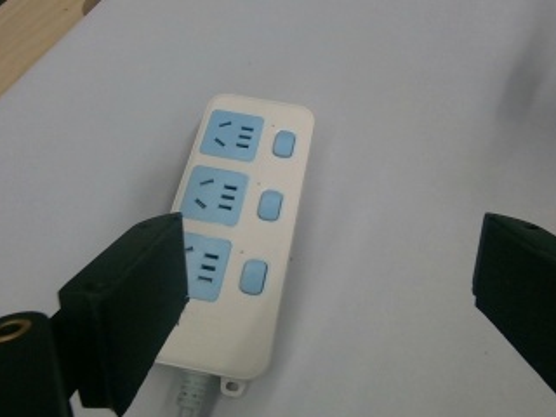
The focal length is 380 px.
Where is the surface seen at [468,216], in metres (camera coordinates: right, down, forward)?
(0.127, 0.005, 0.245)

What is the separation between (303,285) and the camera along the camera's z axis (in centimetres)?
22.9

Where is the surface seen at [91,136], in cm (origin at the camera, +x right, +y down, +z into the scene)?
(-13.1, -5.1, 27.1)

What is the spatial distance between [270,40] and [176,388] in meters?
0.257

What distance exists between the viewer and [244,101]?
246 millimetres

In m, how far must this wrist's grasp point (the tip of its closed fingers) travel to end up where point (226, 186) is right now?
0.121

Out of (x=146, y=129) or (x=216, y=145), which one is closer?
(x=216, y=145)

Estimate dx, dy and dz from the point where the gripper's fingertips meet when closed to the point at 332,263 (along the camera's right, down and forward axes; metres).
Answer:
(0.019, 0.027, 0.121)

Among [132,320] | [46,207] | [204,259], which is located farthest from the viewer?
[46,207]

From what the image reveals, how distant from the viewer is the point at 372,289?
8.96 inches

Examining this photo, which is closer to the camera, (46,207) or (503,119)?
(46,207)

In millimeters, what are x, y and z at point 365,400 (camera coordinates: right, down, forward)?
(49, 106, 205)

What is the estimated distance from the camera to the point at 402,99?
28.1 cm

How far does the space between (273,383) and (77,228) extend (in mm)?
155

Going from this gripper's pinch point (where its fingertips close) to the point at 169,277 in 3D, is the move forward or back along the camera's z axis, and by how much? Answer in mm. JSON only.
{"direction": "back", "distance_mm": 22}

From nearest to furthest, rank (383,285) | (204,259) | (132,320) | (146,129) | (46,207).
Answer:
(132,320) < (204,259) < (383,285) < (46,207) < (146,129)

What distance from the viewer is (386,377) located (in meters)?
0.209

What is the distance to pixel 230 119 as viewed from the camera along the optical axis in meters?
0.241

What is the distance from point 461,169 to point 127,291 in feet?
0.811

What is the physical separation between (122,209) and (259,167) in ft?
0.314

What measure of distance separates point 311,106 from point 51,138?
0.186 meters

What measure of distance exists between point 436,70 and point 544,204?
0.422ft

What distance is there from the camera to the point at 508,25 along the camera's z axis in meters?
0.310

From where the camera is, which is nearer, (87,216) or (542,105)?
(87,216)

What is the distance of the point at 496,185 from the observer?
9.99 inches

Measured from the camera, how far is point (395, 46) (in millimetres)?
301

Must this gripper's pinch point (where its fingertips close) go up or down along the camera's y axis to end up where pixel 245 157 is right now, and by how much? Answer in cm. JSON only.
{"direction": "up", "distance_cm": 3.9}
